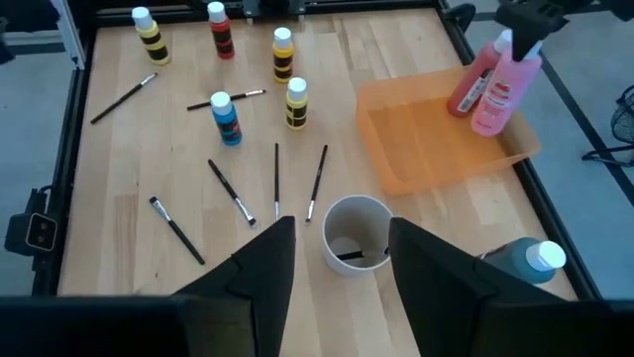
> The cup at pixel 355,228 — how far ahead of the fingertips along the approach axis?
Roughly 29.4 cm.
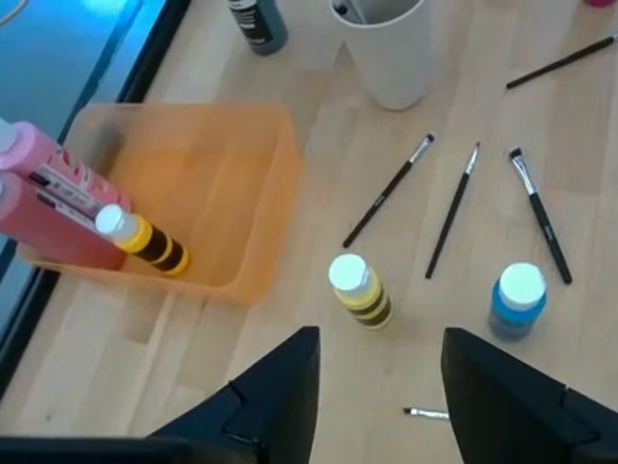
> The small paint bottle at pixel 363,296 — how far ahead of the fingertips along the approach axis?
Roughly 20.9 cm.
